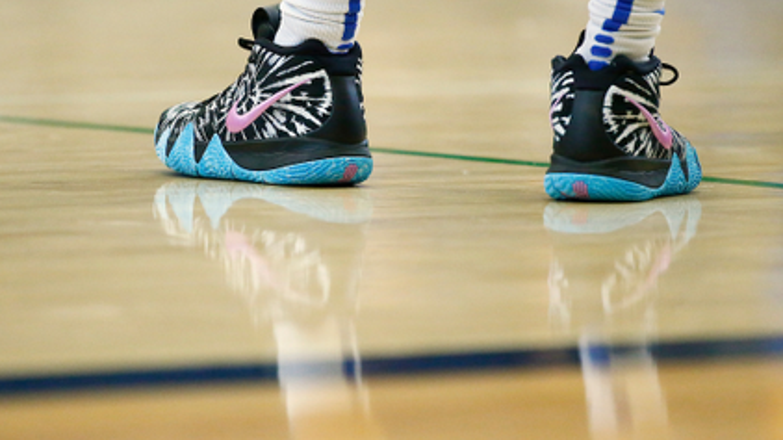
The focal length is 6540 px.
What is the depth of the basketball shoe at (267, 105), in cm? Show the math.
Edge pixels: (153, 136), (367, 136)
Actual size across the view ≈ 18.2 cm
Size in the image = 367 - 153 = 214 px
Depth = focal length × actual size / size in the image = 6540 × 18.2 / 214 = 556.2 cm
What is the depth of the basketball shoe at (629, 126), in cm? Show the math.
Edge pixels: (545, 174), (702, 173)
Actual size across the view ≈ 13.2 cm
Size in the image = √((702 - 545)² + (174 - 173)²) = 157 px
Depth = focal length × actual size / size in the image = 6540 × 13.2 / 157 = 549.9 cm
